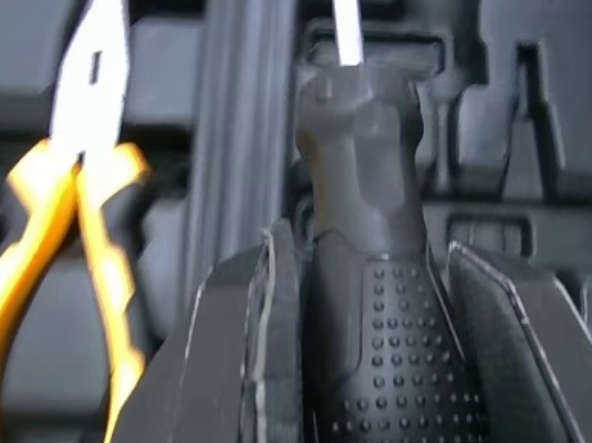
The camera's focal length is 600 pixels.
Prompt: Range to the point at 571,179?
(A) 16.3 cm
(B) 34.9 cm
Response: A

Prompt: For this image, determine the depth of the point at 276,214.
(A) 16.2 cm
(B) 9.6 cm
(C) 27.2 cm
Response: A

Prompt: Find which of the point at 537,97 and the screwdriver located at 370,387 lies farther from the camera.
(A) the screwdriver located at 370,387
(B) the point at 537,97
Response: B

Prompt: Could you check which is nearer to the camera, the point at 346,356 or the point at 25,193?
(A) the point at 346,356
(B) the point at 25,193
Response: A

